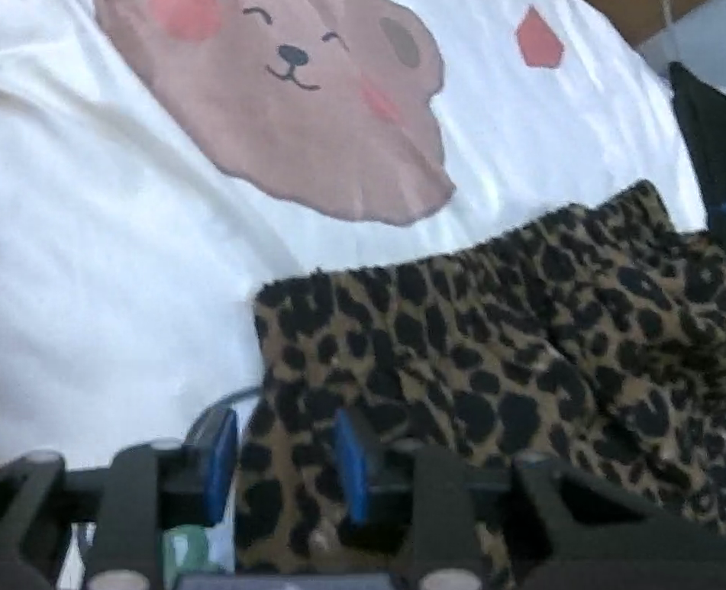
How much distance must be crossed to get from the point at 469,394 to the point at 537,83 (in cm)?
24.4

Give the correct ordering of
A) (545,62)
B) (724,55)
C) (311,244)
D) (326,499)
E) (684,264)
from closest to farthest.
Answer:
1. (326,499)
2. (311,244)
3. (684,264)
4. (545,62)
5. (724,55)

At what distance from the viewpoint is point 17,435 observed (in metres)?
0.15

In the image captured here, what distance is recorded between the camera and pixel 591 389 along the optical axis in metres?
0.24

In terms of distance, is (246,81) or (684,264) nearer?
(246,81)

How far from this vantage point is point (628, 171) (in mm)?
394

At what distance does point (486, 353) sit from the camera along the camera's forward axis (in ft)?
0.77

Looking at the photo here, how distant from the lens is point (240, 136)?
22.1 centimetres

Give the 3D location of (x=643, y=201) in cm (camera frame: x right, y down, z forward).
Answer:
(17.6, -5.6, 31.6)

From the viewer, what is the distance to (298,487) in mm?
174

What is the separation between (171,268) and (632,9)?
1.826ft

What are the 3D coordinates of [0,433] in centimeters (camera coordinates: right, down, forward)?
(-11.2, 4.5, 14.6)

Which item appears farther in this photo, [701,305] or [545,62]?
[545,62]

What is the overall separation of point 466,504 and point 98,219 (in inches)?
6.23

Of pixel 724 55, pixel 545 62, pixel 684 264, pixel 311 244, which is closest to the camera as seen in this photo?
pixel 311 244

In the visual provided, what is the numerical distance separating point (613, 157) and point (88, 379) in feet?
1.24

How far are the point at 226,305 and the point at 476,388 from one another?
10.6 centimetres

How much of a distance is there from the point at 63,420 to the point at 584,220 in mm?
251

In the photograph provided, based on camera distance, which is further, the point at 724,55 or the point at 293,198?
the point at 724,55

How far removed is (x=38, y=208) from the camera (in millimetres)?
169

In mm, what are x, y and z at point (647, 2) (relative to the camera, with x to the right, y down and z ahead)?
(312, -300, 482)

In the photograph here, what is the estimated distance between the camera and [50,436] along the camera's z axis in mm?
155

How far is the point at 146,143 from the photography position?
0.20 metres
